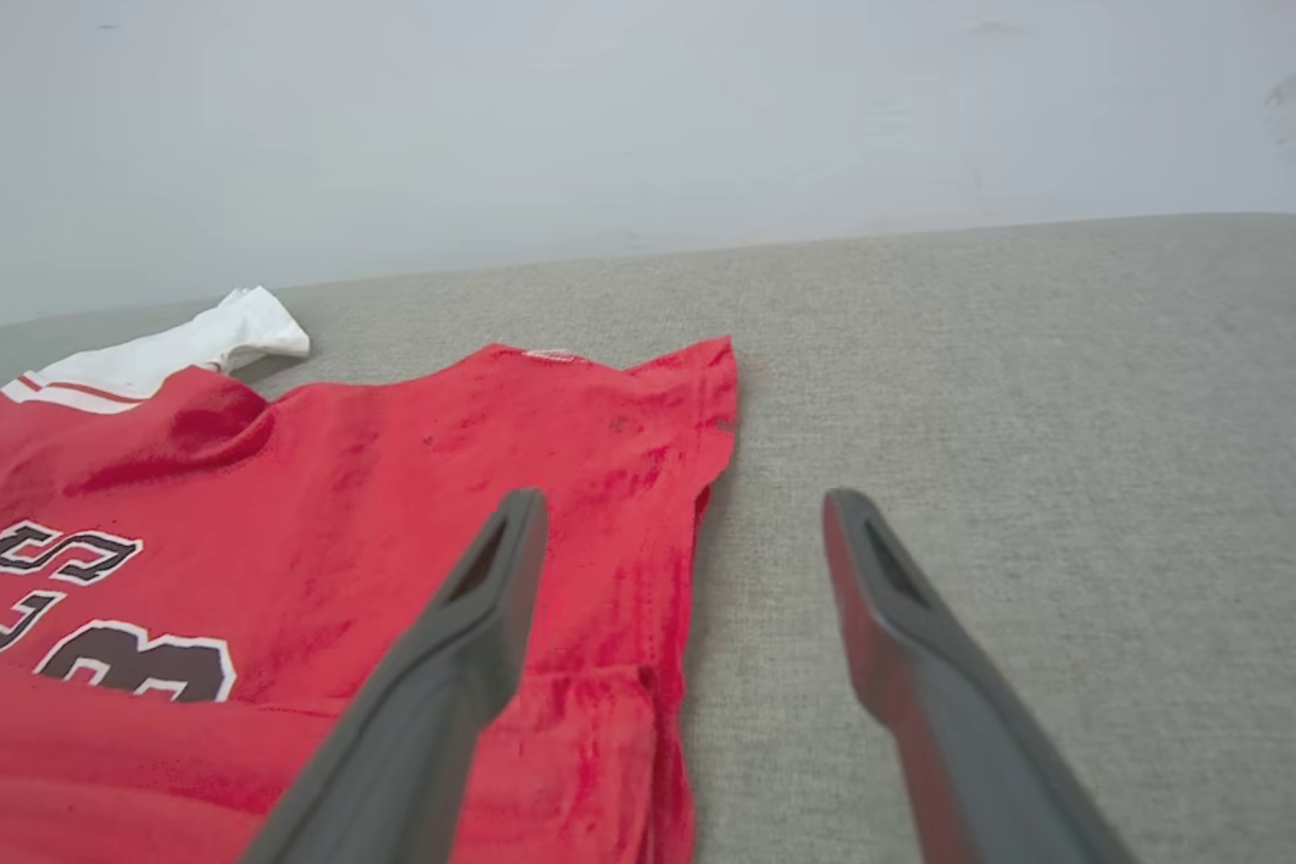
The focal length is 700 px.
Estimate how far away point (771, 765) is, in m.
0.169
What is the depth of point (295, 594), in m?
0.225
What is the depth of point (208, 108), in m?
0.558
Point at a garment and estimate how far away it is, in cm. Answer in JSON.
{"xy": [146, 536], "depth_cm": 26.1}
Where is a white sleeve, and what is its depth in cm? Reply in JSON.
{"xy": [242, 330], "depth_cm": 37.1}
